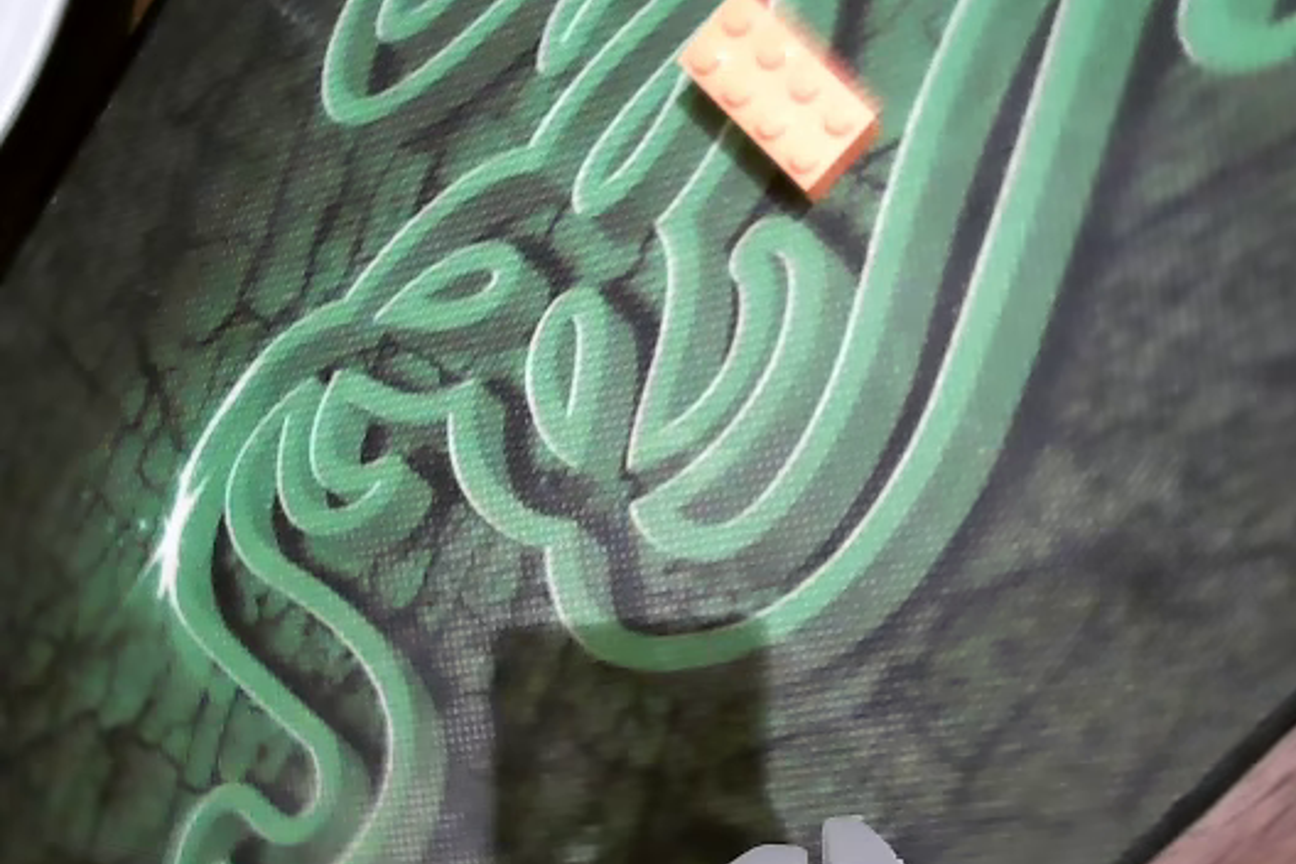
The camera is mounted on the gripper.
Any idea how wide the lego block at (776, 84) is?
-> 2.0 cm
